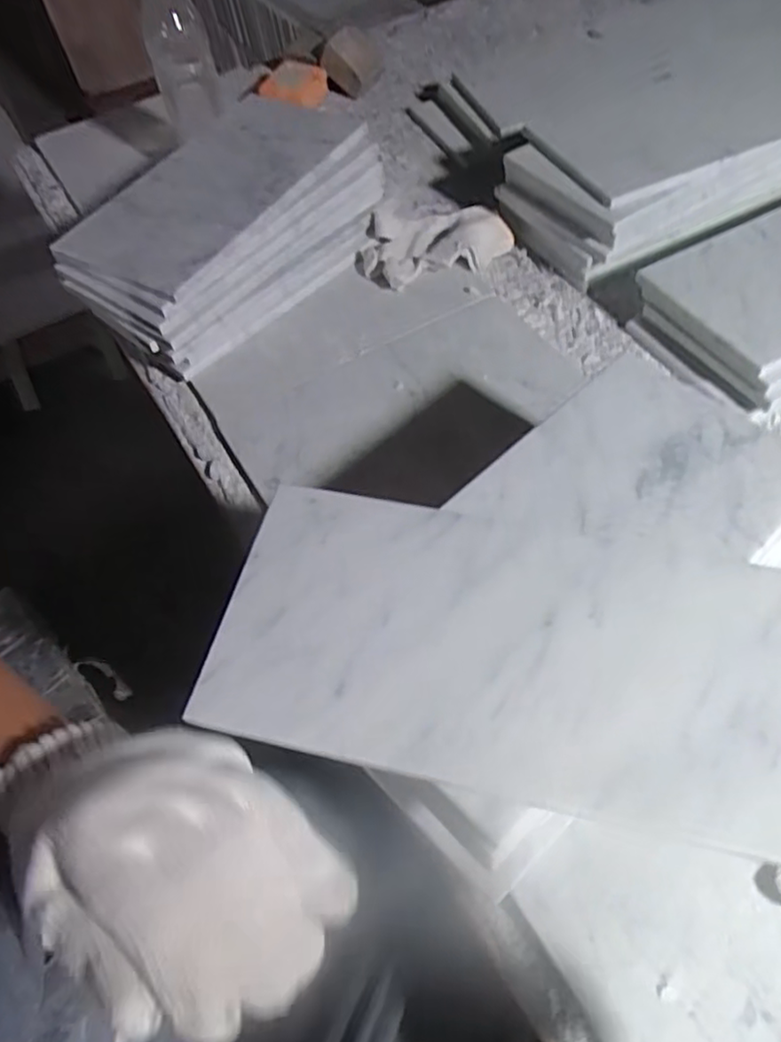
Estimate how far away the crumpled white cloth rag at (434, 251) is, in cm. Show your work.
Edge pixels: (358, 251), (514, 247)
Physical size ≈ 16.1 cm
Size in the image = √((514 − 358)² + (251 − 247)²) = 156 px
Focal length ≈ 660 px
Depth = focal length × physical size ÷ size in the image = 660 × 16.1 ÷ 156 = 68.1 cm
